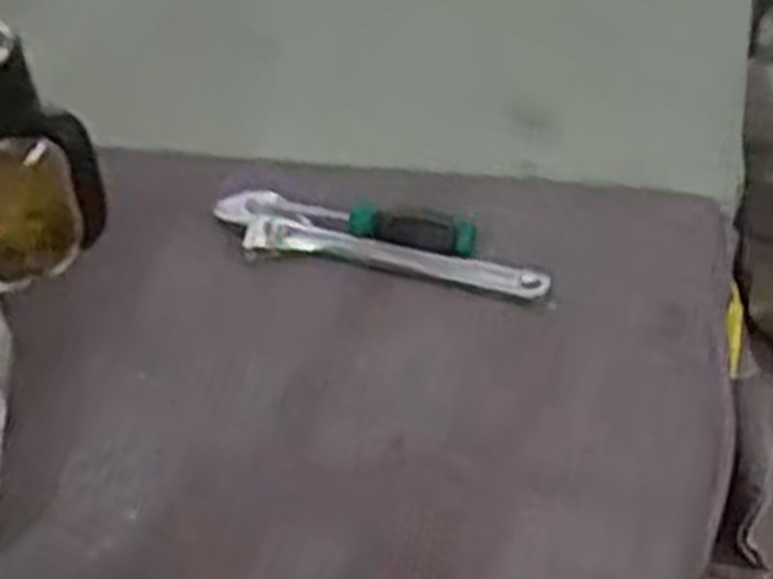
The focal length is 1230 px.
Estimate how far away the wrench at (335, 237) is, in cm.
77.4
